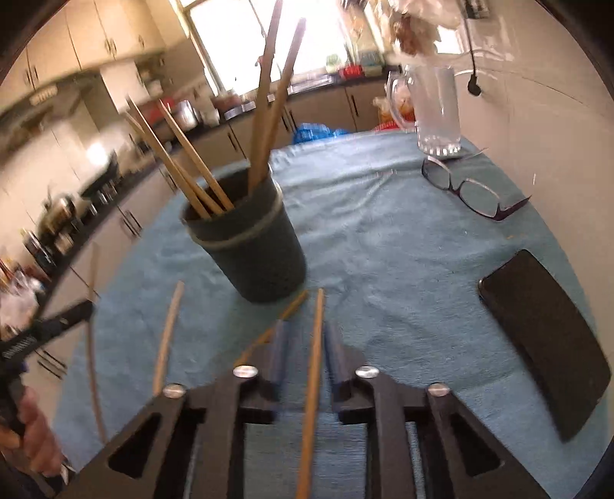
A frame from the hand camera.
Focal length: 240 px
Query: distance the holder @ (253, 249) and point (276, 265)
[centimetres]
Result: 2.7 centimeters
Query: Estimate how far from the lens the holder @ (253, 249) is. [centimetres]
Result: 16.8 centimeters
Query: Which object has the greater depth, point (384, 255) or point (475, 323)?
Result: point (384, 255)
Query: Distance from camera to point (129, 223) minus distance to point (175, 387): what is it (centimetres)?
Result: 86.2 centimeters
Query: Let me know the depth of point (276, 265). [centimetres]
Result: 18.8 centimeters
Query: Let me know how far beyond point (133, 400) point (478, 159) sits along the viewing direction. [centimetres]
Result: 9.4 centimeters
